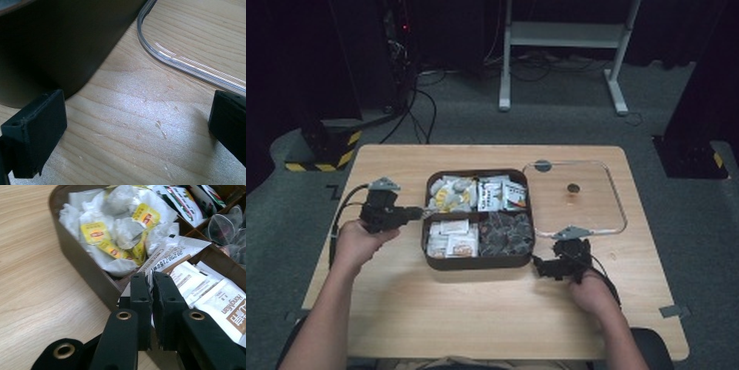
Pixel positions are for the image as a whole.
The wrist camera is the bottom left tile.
Between the surface at (235, 312) and the surface at (41, 274), the greater distance from the camera belongs to the surface at (41, 274).
The range from the camera to the surface at (203, 323) is 6.4 cm.
The segment joining the surface at (237, 205) and the surface at (45, 240) has a length of 27.6 cm.
The distance between the camera and the surface at (140, 301) comes out to 7.8 cm.
The camera sees the surface at (54, 318) at a depth of 19.1 cm.
From where the picture was taken, the surface at (237, 205) is about 25.8 cm away.
Along the camera's viewing axis, the surface at (45, 240) is 23.5 cm out.
